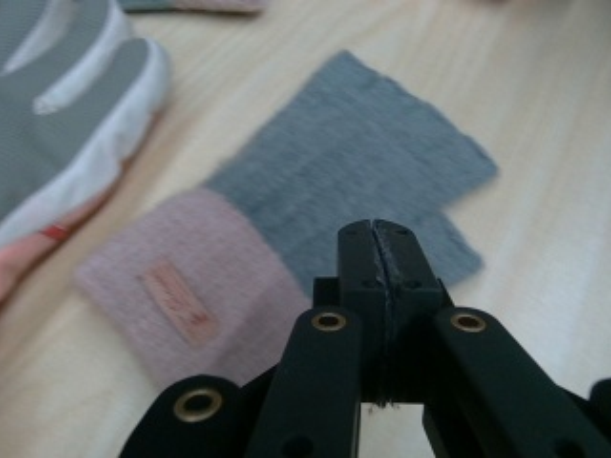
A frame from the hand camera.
<question>Tell me how far into the scene the small tan sewn-on label at (x=178, y=304) sits, measured from the camera.</question>
<answer>Estimated at 15.1 centimeters.</answer>
<question>The point at (x=409, y=306) and the point at (x=535, y=285): which is further from the camera?</question>
<answer>I'd go with the point at (x=535, y=285).</answer>
<question>What's the straight distance from the small tan sewn-on label at (x=178, y=304) over to the dusty-pink cuff at (x=226, y=275)?</question>
<answer>Somewhere around 1.9 centimeters.</answer>
<question>I want to know how far the dusty-pink cuff at (x=226, y=275) is from the camera.</question>
<answer>15.5 centimeters from the camera.</answer>
